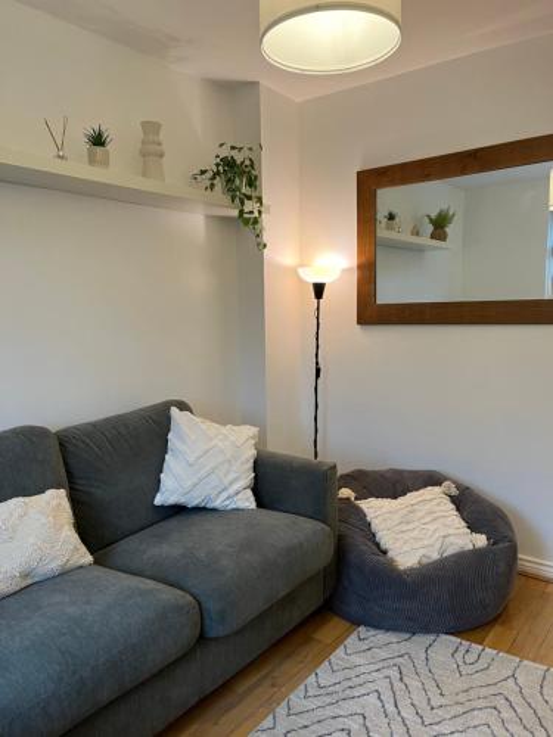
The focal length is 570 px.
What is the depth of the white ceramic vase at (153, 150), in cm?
263.3
